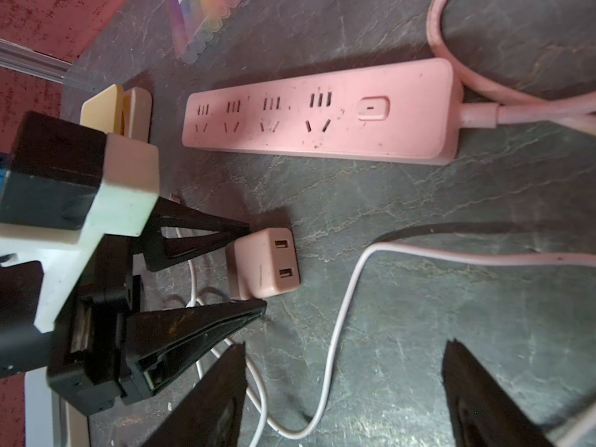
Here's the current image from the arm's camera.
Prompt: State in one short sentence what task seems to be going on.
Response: A robot gripper seems to be grasping or placing a small pink USB charger.

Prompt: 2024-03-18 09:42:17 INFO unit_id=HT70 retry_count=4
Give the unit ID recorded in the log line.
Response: HT70

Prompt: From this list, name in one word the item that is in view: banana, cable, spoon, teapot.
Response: Cable

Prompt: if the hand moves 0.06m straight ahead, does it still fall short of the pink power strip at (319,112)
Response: Yes.

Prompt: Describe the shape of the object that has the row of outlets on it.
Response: Long rectangular bar

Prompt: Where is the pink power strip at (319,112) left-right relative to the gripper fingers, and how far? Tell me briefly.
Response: Something like 0.014m to the left.

